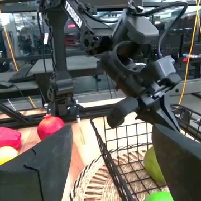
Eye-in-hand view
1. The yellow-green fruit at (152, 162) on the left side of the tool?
No.
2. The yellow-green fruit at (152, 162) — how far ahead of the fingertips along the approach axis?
21.0cm.
